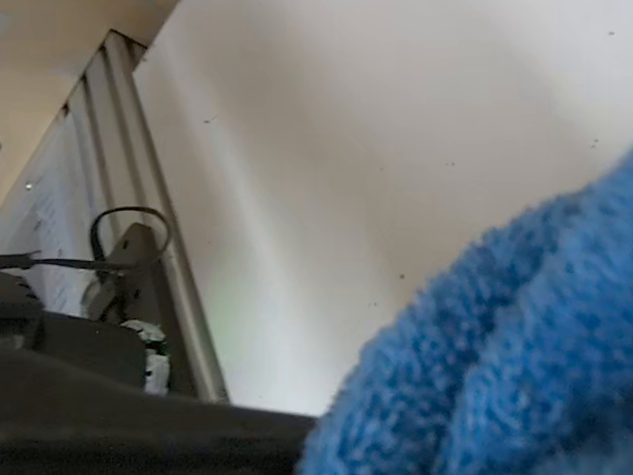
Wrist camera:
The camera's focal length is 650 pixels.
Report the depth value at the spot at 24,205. 59.9 cm
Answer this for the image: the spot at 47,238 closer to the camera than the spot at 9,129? yes
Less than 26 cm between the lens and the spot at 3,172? no
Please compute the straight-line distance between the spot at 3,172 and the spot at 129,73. 18.5 cm
